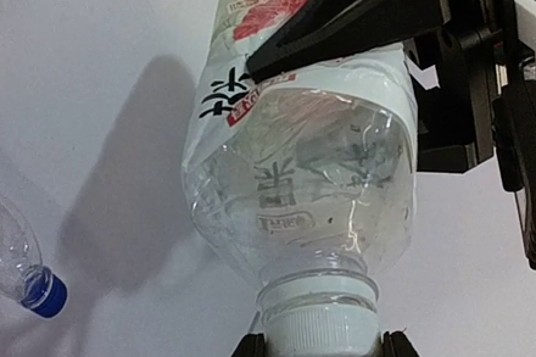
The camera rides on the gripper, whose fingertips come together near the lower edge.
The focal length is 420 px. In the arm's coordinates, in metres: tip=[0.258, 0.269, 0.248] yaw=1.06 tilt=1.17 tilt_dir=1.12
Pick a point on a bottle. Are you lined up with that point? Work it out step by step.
Bottle: at (300, 159)
Spot straight below the gripper: (322, 353)
Gap right in the image ≈ 0.030 m, ignoring height (the point only appears left of the landing spot because of the viewpoint)
Gap up in the image ≈ 0.038 m
Image right, in the arm's axes = (cos(yaw), sin(yaw)) = (cos(1.06), sin(1.06)) = (0.489, 0.872)
Image up, in the arm's axes = (-sin(yaw), cos(yaw)) = (-0.872, 0.489)
Move = gap right × image right + gap up × image up = 0.030 × (0.489, 0.872) + 0.038 × (-0.872, 0.489) = (-0.018, 0.045) m
Goal = tip + move = (0.258, 0.269) + (-0.018, 0.045) = (0.240, 0.314) m
Distance to move = √((-0.018)² + 0.045²) = 0.048 m
Lined up (within 0.02 m)? 0.048 ≥ 0.02, so no
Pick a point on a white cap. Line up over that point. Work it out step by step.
White cap: at (322, 335)
Spot straight below the gripper: (322, 353)
Gap right in the image ≈ -0.005 m
Gap up in the image ≈ 0.012 m
Image right, in the arm's axes = (cos(yaw), sin(yaw)) = (cos(1.06), sin(1.06)) = (0.489, 0.872)
Image up, in the arm's axes = (-sin(yaw), cos(yaw)) = (-0.872, 0.489)
Move = gap right × image right + gap up × image up = -0.005 × (0.489, 0.872) + 0.012 × (-0.872, 0.489) = (-0.013, 0.002) m
Goal = tip + move = (0.258, 0.269) + (-0.013, 0.002) = (0.245, 0.271) m
Distance to move = √((-0.013)² + 0.002²) = 0.013 m
Lined up already (within 0.02 m)? 0.013 < 0.02, so yes
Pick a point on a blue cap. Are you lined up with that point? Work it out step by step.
Blue cap: at (54, 301)
Spot straight below the gripper: (322, 353)
Gap right in the image ≈ 0.021 m, ignoring height (the point only appears left of the landing spot because of the viewpoint)
Gap up in the image ≈ -0.093 m, ignoring height (the point only appears above the landing spot because of the viewpoint)
Image right, in the arm's axes = (cos(yaw), sin(yaw)) = (cos(1.06), sin(1.06)) = (0.489, 0.872)
Image up, in the arm's axes = (-sin(yaw), cos(yaw)) = (-0.872, 0.489)
Move = gap right × image right + gap up × image up = 0.021 × (0.489, 0.872) + (-0.093) × (-0.872, 0.489) = (0.091, -0.027) m
Goal = tip + move = (0.258, 0.269) + (0.091, -0.027) = (0.349, 0.242) m
Distance to move = √(0.091² + (-0.027)²) = 0.095 m
Lined up (within 0.02 m)? 0.095 ≥ 0.02, so no
